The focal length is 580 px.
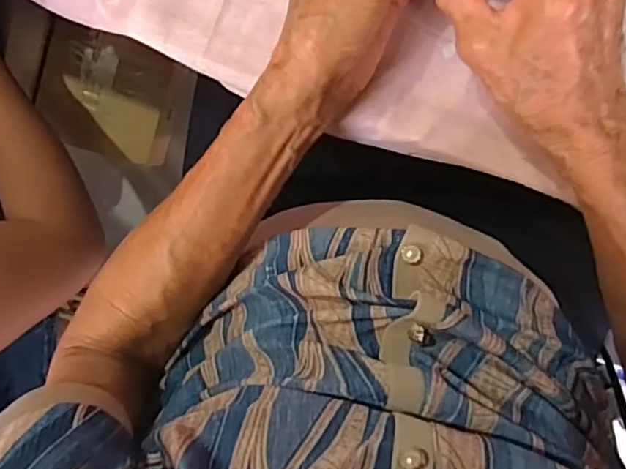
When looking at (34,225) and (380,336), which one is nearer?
(380,336)

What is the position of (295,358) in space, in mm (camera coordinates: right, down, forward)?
(-10, 63, 307)

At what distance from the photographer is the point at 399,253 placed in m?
0.34

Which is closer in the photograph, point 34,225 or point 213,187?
point 213,187

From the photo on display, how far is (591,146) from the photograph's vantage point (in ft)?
0.93

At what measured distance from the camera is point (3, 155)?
55.5cm

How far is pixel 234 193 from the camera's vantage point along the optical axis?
323 millimetres

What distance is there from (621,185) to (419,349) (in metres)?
0.13

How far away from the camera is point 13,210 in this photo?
0.54 metres

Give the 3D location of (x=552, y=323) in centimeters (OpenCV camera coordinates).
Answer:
(14.3, 5.2, 35.9)

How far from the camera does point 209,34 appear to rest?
1.086 ft

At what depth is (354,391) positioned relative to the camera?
284mm

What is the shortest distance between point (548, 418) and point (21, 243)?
16.84 inches

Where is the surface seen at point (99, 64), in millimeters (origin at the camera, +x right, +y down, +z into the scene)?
(-271, -216, 710)

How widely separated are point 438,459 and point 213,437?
0.10 m

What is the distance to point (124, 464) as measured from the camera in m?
0.27

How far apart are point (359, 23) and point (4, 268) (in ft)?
1.19

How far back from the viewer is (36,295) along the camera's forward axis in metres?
0.48

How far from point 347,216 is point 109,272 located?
0.518 ft

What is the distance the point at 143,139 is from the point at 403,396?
1.812 feet
